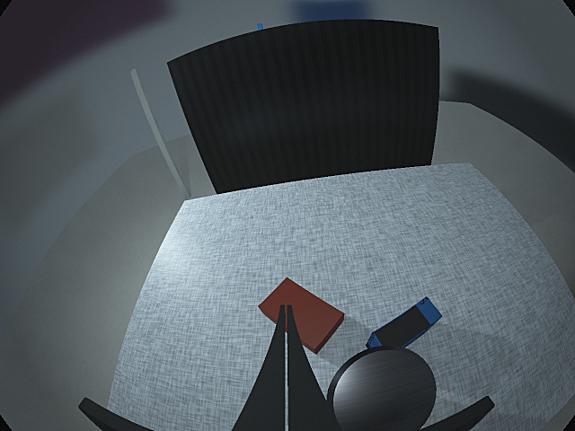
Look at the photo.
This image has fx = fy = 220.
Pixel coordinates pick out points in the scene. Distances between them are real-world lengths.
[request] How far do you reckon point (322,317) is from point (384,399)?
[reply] 14.1cm
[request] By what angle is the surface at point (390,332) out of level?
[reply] 0 deg
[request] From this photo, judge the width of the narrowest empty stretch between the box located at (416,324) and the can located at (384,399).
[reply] 0.9cm
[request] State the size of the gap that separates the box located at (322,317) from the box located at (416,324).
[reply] 3.9cm
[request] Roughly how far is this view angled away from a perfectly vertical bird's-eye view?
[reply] 50 deg
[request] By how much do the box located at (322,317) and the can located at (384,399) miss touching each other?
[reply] 4.0cm
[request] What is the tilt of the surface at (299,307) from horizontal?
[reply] 0 deg
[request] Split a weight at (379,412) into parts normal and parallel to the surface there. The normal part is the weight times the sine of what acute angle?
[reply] 90 deg
